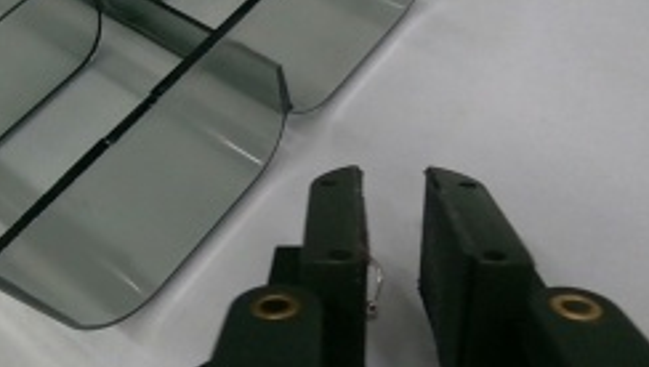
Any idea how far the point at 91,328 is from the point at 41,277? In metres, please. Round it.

0.03

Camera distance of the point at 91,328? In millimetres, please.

117

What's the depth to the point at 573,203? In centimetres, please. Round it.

12

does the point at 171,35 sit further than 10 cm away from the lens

Yep

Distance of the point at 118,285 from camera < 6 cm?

Nope

